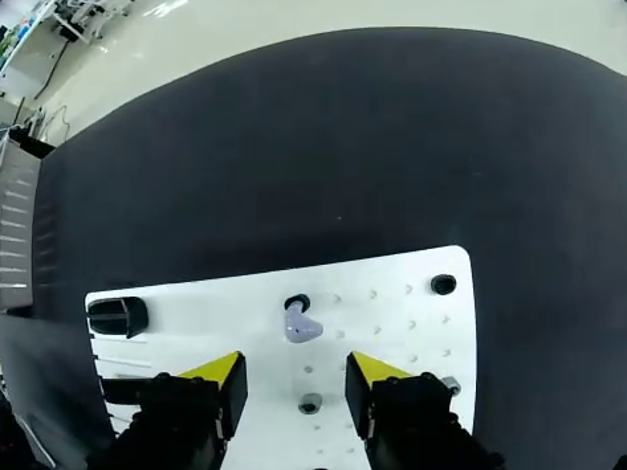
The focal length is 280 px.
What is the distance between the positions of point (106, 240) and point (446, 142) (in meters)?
0.274

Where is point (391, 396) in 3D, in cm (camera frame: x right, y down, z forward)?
(2.5, 5.1, 7.6)

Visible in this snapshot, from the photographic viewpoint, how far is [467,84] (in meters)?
0.162

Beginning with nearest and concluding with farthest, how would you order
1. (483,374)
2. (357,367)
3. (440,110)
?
(357,367) < (483,374) < (440,110)

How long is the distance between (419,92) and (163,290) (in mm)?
224

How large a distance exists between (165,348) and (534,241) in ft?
0.852

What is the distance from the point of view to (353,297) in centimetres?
14.9

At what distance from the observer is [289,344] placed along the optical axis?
0.498 feet

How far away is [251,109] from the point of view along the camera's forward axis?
0.187 meters

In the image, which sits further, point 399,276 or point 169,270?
point 169,270

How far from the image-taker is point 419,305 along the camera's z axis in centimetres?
14.2

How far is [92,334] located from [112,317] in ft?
0.243

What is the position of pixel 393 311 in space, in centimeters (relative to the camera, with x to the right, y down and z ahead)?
(4.3, 4.1, 14.4)

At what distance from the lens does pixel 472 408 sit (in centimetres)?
12.6

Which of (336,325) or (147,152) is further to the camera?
(147,152)

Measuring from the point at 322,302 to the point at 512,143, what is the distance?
0.547 ft

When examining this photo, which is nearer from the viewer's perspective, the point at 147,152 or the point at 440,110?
the point at 440,110

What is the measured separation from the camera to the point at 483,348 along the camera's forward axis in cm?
13.6

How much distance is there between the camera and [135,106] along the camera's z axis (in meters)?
0.216

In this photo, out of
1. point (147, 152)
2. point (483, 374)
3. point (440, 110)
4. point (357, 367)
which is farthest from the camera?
point (147, 152)

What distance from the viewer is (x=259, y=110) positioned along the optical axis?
0.609 feet

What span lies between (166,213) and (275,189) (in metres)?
0.086

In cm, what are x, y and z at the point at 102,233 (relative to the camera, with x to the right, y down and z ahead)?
(-18.7, -0.5, 19.9)
